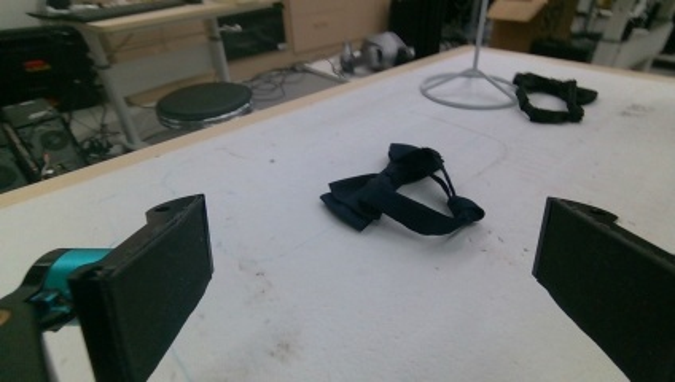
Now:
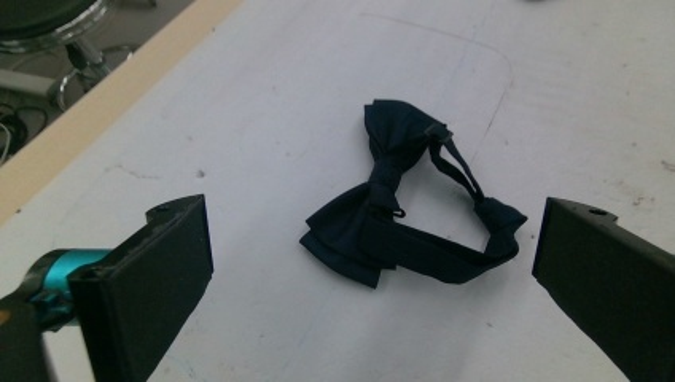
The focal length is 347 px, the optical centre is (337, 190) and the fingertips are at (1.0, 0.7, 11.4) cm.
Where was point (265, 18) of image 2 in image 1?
[346, 104]
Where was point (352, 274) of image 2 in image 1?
[349, 219]
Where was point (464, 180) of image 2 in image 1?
[446, 190]
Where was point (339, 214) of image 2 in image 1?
[352, 187]
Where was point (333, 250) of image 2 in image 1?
[341, 203]
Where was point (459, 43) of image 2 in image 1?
[473, 134]
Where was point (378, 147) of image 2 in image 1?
[391, 160]
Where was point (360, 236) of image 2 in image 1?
[362, 194]
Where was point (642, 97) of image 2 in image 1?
[605, 180]
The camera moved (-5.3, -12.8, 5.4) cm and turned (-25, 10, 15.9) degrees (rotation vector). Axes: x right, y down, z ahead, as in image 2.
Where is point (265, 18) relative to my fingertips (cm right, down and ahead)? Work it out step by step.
In image 1: (346, 104)
Lens distortion: small
Without the rotation = (346, 104) rotated by (25, -10, -15.9) degrees = (224, -81)
Disparity in y = -81 - 18 = -99 px
Pixels from centre = -81 - 190 = -271 px
Depth = (focal length * move down - pixels from centre * move ahead) / disparity = (347 * (-12.8) - (-271) * 5.4) / (-99) = (-4441.6 - (-1463.4)) / (-99) = -2978.2 / (-99) = 30.1 cm
Right of the camera: about -6.4 cm
Down from the camera: about -15.1 cm
From the fingertips = (right, down, depth) - fingertips = (-6.4, -15.1, 30.1) - (1.0, 0.7, 11.4) = (-7.4, -15.8, 18.7) cm
Would closing now pinch that exact spot? no
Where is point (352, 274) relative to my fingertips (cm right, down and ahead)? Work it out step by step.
In image 1: (349, 219)
Lens distortion: small
Without the rotation = (349, 219) rotated by (25, -10, -15.9) degrees = (273, 68)
Disparity in y = 68 - 274 = -206 px
Pixels from centre = 68 - 190 = -122 px
Depth = (focal length * move down - pixels from centre * move ahead) / disparity = (347 * (-12.8) - (-122) * 5.4) / (-206) = (-4441.6 - (-658.8)) / (-206) = -3782.8 / (-206) = 18.4 cm
Right of the camera = (x - centre x) * depth / focal length = (352 - 337) * 18.4 / 347 = 0.8 cm
Down from the camera = (y - centre y) * depth / focal length = (274 - 190) * 18.4 / 347 = 4.5 cm
From the fingertips = (right, down, depth) - fingertips = (0.8, 4.5, 18.4) - (1.0, 0.7, 11.4) = (-0.2, 3.8, 7.0) cm
Would closing now pinch that exact spot? no
